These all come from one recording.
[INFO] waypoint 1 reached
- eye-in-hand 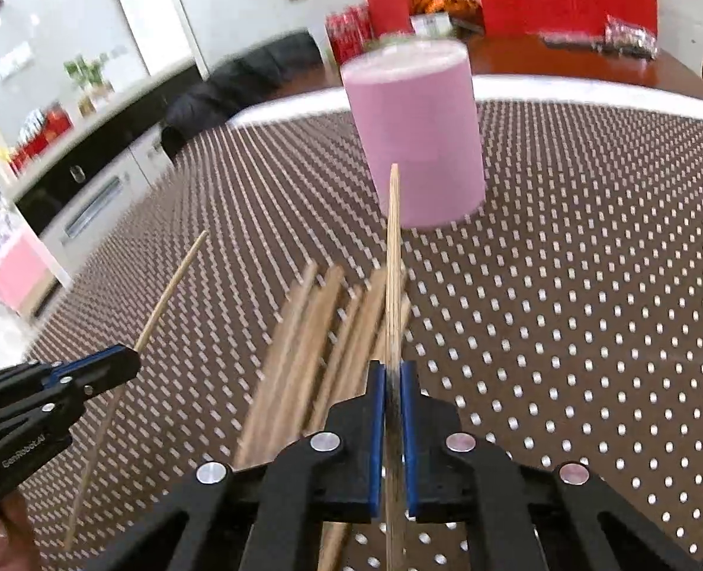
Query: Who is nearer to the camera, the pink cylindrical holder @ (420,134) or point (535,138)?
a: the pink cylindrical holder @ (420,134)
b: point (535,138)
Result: a: the pink cylindrical holder @ (420,134)
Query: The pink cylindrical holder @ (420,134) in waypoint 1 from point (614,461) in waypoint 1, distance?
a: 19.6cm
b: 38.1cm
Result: a: 19.6cm
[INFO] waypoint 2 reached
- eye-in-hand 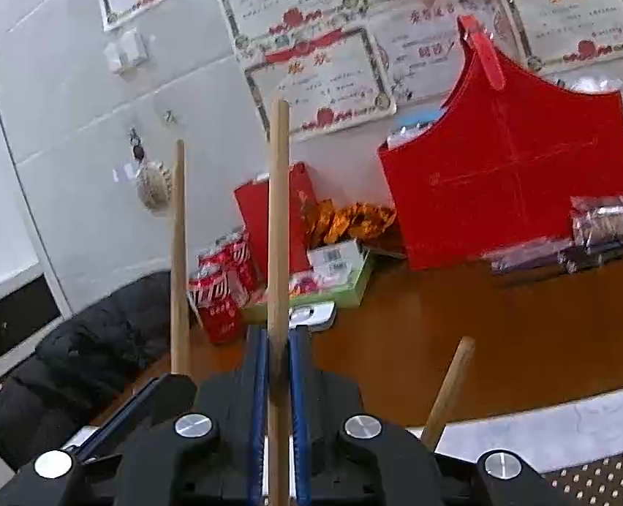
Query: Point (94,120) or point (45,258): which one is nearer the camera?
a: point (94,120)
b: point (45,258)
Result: a: point (94,120)
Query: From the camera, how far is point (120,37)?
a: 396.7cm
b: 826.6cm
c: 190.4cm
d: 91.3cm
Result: d: 91.3cm
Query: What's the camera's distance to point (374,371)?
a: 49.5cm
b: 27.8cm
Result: a: 49.5cm
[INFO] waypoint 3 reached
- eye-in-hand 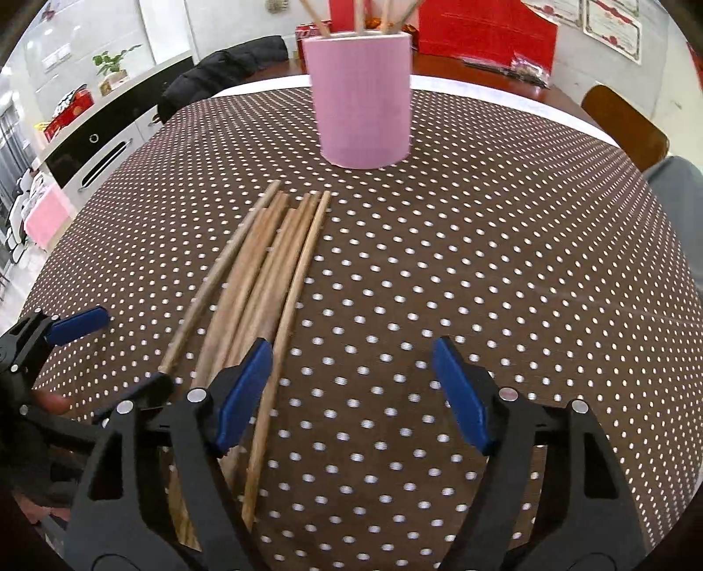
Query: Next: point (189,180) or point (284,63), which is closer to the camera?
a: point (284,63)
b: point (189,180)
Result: b: point (189,180)
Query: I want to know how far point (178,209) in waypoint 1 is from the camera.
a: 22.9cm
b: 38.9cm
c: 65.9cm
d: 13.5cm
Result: b: 38.9cm
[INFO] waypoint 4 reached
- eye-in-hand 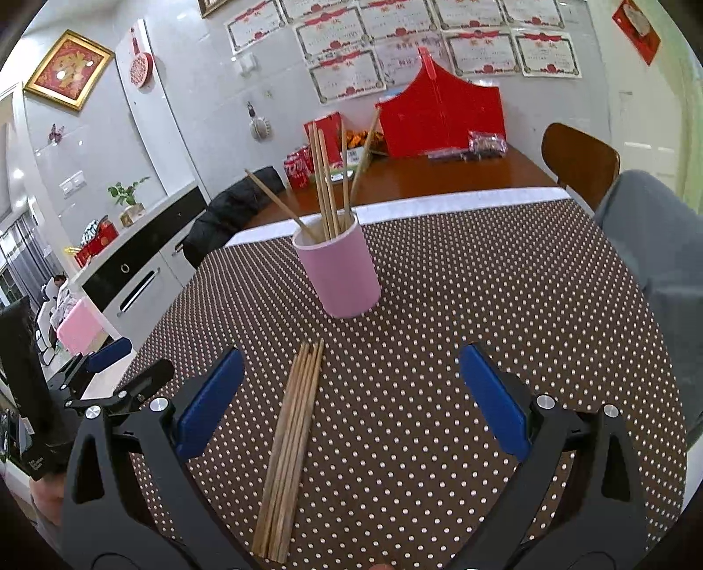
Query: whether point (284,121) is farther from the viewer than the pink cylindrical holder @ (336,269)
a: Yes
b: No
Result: a: Yes
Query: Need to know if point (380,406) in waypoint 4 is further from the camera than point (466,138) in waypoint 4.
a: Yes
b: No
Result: b: No
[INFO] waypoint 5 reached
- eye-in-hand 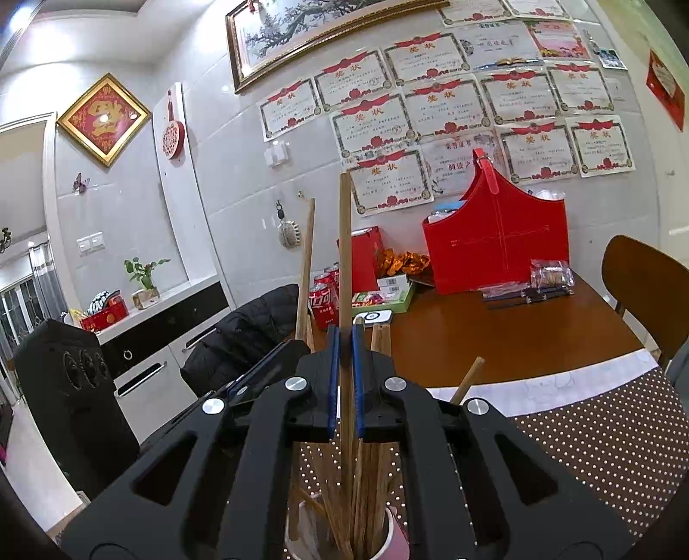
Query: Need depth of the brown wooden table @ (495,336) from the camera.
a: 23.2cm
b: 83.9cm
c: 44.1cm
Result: c: 44.1cm
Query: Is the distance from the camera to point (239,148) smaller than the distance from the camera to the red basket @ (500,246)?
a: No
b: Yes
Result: a: No
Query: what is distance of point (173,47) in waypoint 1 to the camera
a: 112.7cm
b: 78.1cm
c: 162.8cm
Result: a: 112.7cm
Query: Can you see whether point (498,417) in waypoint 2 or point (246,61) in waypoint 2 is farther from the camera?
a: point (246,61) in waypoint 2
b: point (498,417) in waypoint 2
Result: a: point (246,61) in waypoint 2
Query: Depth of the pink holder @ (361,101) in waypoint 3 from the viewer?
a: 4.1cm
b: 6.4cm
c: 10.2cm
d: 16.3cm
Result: d: 16.3cm
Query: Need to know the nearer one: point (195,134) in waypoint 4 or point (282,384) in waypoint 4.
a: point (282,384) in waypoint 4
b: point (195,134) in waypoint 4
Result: a: point (282,384) in waypoint 4
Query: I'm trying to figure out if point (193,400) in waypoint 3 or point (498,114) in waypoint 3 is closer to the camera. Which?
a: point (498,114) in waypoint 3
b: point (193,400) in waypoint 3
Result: b: point (193,400) in waypoint 3
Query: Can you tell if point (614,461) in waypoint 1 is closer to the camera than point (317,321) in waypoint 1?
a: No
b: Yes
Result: b: Yes
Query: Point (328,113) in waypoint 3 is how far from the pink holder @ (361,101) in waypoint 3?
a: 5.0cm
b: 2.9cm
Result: b: 2.9cm
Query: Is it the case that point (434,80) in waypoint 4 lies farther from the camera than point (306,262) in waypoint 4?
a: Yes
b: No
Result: a: Yes
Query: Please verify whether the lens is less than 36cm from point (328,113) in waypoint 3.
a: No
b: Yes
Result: b: Yes
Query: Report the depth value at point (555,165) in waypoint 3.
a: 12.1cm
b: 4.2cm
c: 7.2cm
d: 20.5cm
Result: d: 20.5cm
